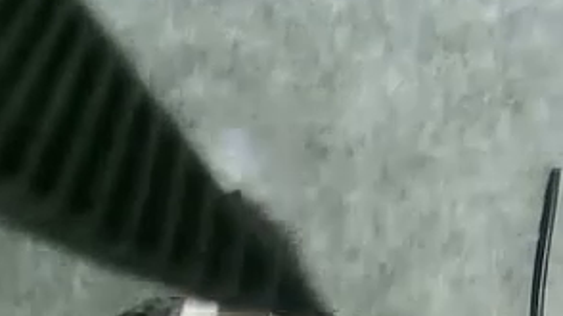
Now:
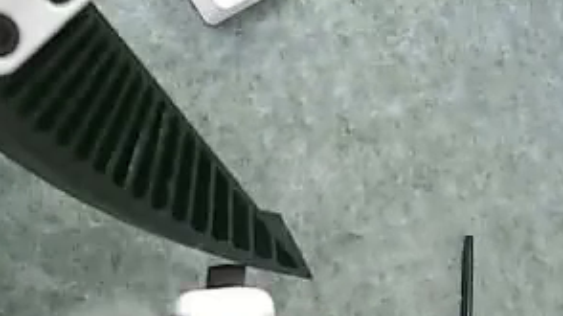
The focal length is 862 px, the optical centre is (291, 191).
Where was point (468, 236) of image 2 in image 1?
[555, 168]
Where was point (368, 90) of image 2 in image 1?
out of view
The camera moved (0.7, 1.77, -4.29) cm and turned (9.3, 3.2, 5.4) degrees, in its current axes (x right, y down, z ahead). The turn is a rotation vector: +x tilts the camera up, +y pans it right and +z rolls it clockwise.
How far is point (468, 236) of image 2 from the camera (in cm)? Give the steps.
In image 1: (555, 168)
Lens distortion: small
With the camera's turn undone = (555, 168) rotated by (-9.3, -3.2, -5.4) degrees = (508, 285)
Shift in y = 285 - 236 = 49 px
Pixels from centre = 285 - 191 = 94 px
Depth = (focal length × move down - pixels from centre × move ahead) / shift = (862 × 1.77 - 94 × (-4.29)) / 49 = (1525.74 - (-403.26)) / 49 = 1929 / 49 = 39.4 cm
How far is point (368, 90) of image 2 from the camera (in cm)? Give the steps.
In image 1: out of view, so can't triangulate
Depth ≈ 38.8 cm
